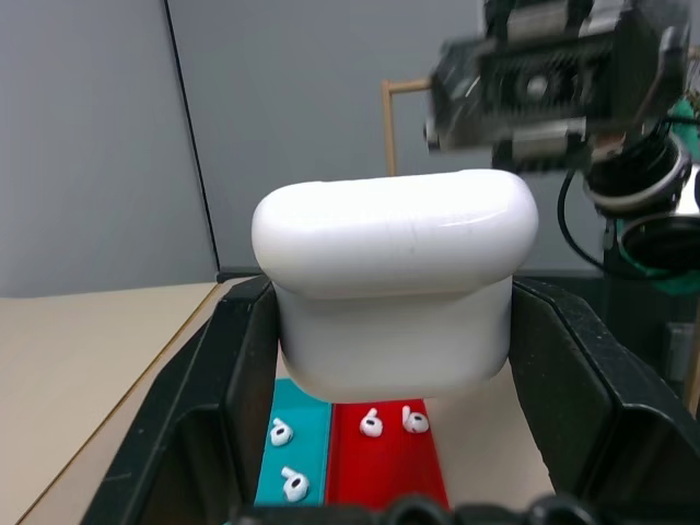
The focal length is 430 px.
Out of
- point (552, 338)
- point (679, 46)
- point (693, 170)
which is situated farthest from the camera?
point (693, 170)

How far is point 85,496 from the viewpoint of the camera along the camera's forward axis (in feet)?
1.001

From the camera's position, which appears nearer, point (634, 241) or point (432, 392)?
point (432, 392)

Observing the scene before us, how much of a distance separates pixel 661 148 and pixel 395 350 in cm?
28.5

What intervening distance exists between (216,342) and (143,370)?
1.535 feet

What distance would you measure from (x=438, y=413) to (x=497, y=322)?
27.8 cm

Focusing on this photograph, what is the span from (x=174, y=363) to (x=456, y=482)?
25.6 centimetres

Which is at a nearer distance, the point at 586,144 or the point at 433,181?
the point at 433,181

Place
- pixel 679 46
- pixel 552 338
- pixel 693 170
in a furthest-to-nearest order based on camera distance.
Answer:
pixel 693 170 → pixel 679 46 → pixel 552 338

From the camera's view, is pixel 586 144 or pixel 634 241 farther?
pixel 634 241

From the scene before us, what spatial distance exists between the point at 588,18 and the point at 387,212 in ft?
0.386

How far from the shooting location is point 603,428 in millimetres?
60

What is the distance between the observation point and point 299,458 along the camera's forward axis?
1.004 ft

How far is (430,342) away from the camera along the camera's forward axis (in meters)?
0.088

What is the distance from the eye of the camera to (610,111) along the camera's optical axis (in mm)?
140

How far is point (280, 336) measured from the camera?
9.6cm

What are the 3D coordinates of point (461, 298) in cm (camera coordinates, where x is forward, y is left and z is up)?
(8.4, -2.2, -0.7)

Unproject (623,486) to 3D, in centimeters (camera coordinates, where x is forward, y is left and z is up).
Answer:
(6.2, -4.0, -3.2)

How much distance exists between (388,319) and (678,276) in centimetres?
33.0

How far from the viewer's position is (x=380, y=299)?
8.5cm

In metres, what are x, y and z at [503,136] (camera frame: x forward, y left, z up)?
(0.151, -0.054, 0.045)

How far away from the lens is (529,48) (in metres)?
0.140

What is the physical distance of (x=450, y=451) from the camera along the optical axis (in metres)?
0.299
